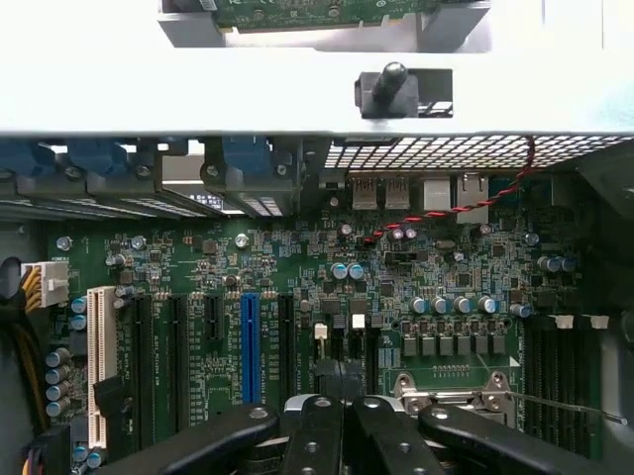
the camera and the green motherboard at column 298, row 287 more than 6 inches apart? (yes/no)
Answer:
yes
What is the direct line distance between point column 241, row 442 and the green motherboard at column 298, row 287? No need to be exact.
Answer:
about 6 inches
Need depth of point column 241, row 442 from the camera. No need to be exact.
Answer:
about 3 inches
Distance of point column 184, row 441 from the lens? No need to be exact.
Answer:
about 3 inches
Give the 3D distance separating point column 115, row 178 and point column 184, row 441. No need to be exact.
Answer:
about 3 inches
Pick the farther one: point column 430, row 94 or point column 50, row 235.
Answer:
point column 50, row 235
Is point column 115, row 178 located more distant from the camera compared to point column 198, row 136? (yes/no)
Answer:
yes
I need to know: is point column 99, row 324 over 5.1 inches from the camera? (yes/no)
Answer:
yes
